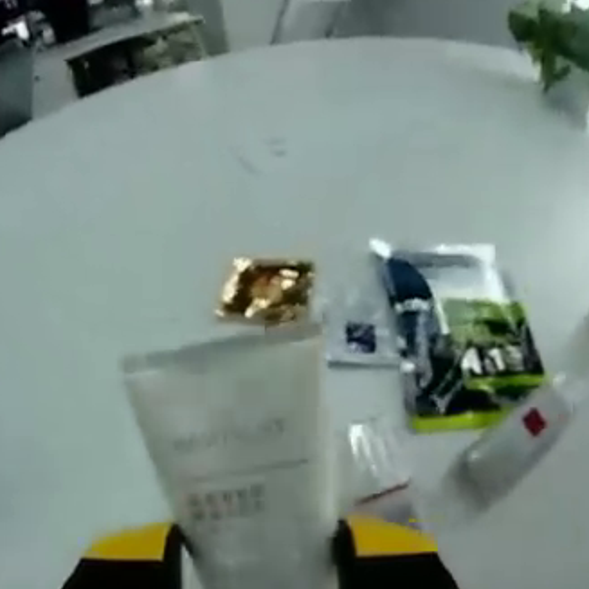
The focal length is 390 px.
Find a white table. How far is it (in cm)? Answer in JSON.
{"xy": [74, 278], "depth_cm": 32.9}
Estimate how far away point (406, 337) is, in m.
0.247
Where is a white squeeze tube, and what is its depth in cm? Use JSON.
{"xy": [233, 440], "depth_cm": 10.1}
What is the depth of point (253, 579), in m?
0.104
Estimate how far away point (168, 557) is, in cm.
8.8
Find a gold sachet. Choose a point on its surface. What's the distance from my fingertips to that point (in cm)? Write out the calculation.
Where the fingertips would meet: pixel (238, 497), depth ≈ 12.4 cm
Gold sachet: pixel (265, 289), depth ≈ 28.9 cm
Forward = object depth − fingertip depth = 28.9 − 12.4 = 16.5 cm
Right of the fingertips ≈ 1.8 cm
Down from the fingertips ≈ -9.6 cm
Straight-line distance = √(forward² + right² + down²) = √(16.5² + 1.8² + (-9.6)²) = 19.2 cm
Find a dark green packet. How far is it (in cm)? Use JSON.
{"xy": [454, 343], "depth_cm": 23.9}
